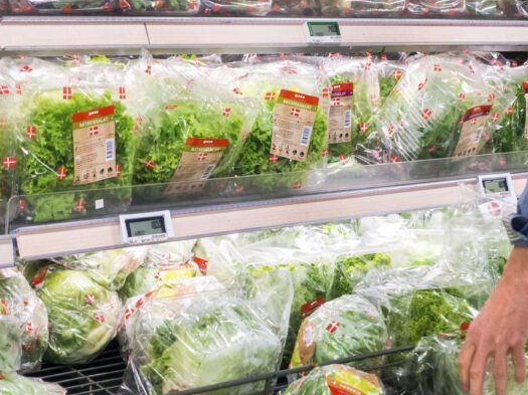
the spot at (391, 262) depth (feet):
7
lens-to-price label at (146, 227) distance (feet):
6
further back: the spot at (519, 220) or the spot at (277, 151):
spot at (277, 151)
